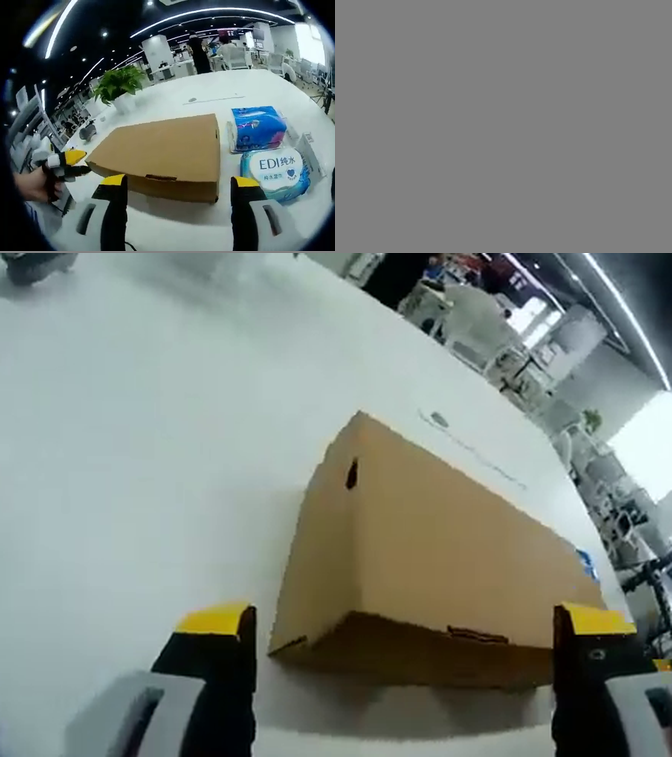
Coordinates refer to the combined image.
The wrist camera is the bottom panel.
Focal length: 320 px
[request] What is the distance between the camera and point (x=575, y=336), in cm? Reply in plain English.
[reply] The camera is separated from point (x=575, y=336) by 245.5 cm.
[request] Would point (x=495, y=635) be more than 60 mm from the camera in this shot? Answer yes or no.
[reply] yes
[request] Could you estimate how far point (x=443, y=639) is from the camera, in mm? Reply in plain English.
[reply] In camera coordinates, point (x=443, y=639) has a depth of 122 mm.
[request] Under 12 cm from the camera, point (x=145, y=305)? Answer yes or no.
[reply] no
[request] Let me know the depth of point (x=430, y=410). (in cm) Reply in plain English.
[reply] The distance from the camera to point (x=430, y=410) is 52.1 cm.
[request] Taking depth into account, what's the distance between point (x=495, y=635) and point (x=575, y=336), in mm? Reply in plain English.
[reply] The real-world distance between point (x=495, y=635) and point (x=575, y=336) is approximately 3904 mm.
